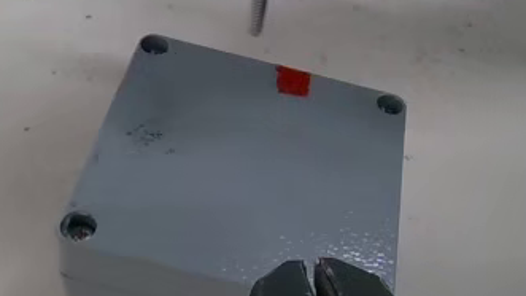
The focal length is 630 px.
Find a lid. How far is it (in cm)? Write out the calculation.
Location: (235, 175)
Endpoints: (92, 154), (401, 173)
Apparent size = sqrt((401 - 92)**2 + (173 - 154)**2) = 310 px
Actual size ~ 7.5 cm
Distance from the camera = focal length * actual size / apparent size = 630 * 7.5 / 310 = 15.2 cm
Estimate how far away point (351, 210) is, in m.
0.15
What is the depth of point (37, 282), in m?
0.18
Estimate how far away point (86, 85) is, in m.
0.22
